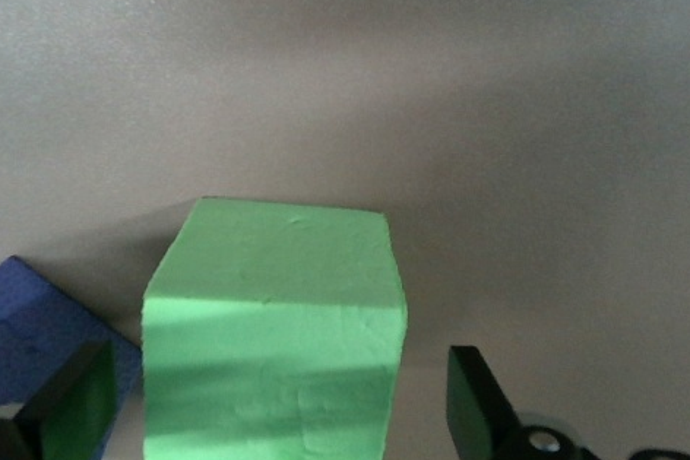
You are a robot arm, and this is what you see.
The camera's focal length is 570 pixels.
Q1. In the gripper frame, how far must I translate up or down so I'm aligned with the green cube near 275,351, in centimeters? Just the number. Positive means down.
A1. -2.1

